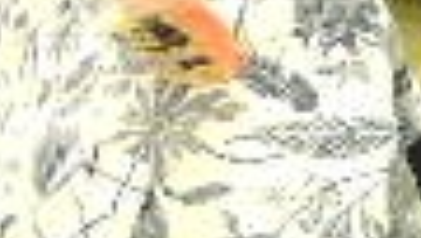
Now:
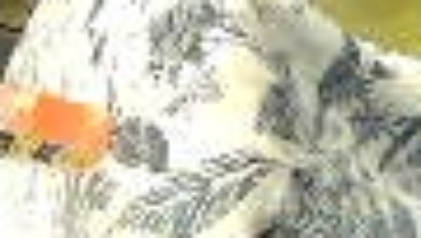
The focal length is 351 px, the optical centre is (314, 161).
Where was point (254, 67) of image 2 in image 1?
[385, 67]
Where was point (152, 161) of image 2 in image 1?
[296, 101]
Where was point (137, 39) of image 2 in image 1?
[276, 0]
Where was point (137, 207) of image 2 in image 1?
[276, 129]
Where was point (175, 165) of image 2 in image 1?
[326, 112]
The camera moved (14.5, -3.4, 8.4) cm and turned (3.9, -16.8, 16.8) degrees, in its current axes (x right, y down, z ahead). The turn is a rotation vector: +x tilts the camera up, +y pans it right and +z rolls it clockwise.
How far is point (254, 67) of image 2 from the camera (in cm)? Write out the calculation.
In image 1: (385, 67)
Lens distortion: small
Without the rotation = (385, 67) rotated by (-3.9, 16.8, -16.8) degrees = (467, 51)
Disparity in x = 467 − 254 = 213 px
Pixels from centre = 467 − 314 = 153 px
Depth = (focal length × move right − pixels from centre × move ahead) ÷ disparity = (351 × 14.5 − 153 × 8.4) ÷ 213 = (5089.5 − 1285.2) ÷ 213 = 3804.3 ÷ 213 = 17.9 cm
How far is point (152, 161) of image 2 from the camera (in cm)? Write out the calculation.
In image 1: (296, 101)
Lens distortion: too large to triangulate
Depth ≈ 18.6 cm
